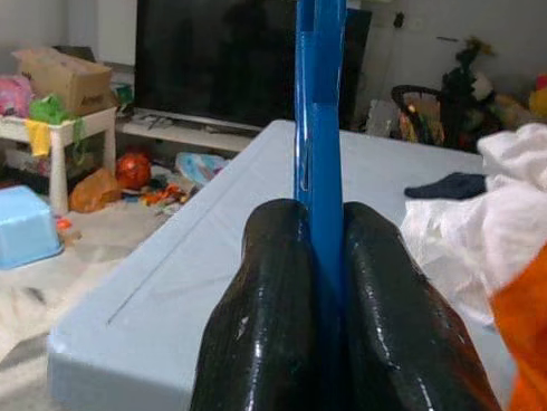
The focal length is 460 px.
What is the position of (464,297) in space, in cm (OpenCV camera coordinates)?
(15.7, 7.6, 36.9)

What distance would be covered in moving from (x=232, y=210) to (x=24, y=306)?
119.4 centimetres

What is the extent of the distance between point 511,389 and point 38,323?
4.501 feet

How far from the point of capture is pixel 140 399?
0.858 feet

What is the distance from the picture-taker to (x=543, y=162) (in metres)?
0.400

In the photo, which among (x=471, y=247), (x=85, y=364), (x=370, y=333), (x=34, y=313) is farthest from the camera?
(x=34, y=313)

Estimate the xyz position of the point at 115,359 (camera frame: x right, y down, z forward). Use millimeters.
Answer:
(-92, 89, 267)

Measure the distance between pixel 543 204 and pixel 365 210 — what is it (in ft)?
1.191

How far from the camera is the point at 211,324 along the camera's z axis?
69 millimetres

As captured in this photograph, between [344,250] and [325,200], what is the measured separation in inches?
0.41

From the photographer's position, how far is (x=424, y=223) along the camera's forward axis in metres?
0.438

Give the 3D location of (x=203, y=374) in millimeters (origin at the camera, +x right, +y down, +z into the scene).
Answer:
(-10, 23, 63)

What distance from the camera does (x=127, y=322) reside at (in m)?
0.299

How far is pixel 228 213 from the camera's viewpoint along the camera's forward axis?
49.0 centimetres

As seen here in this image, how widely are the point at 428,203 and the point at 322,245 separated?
44.0 centimetres

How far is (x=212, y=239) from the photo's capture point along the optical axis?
1.400 ft

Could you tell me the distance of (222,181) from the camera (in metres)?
0.588

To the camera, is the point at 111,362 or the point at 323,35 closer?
the point at 323,35

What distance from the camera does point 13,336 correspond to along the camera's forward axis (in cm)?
128.8

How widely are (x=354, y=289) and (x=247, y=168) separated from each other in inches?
23.55

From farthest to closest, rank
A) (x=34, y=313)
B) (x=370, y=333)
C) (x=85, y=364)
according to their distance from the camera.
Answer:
(x=34, y=313)
(x=85, y=364)
(x=370, y=333)

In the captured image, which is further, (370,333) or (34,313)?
(34,313)
